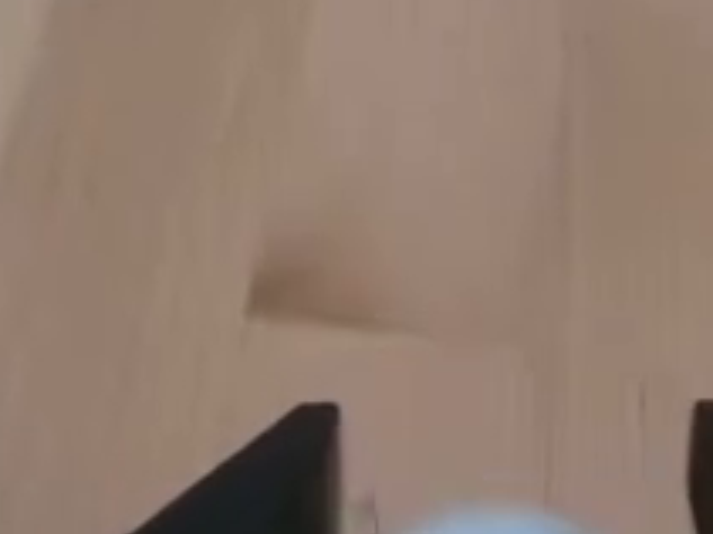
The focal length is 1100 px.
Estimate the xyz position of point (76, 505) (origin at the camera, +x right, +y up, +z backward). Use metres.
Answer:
(-0.039, -0.033, -0.155)

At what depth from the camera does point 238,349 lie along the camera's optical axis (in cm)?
16.7

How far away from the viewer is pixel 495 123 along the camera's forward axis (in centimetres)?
18.8

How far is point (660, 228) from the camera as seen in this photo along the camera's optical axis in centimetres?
17.6

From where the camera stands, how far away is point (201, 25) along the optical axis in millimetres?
202

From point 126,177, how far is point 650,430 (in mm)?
94

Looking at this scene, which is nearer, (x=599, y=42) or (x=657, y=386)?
(x=657, y=386)

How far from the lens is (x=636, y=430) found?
0.518 feet

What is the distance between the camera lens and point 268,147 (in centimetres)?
18.7

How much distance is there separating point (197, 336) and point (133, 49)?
61mm

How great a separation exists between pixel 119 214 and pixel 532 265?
67mm

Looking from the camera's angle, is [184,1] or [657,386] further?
[184,1]

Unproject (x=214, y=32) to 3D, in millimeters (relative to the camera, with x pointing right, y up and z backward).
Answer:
(-25, 43, -201)

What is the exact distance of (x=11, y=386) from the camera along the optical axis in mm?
165

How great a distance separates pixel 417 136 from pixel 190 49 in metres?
0.045

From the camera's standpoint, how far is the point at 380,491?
0.507ft

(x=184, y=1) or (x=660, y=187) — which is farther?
(x=184, y=1)

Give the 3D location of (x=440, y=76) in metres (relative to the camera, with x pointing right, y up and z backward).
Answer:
(0.015, 0.034, -0.194)

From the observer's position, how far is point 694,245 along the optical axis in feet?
0.571

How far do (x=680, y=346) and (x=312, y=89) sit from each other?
0.253ft

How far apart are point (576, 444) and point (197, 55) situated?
0.097 m
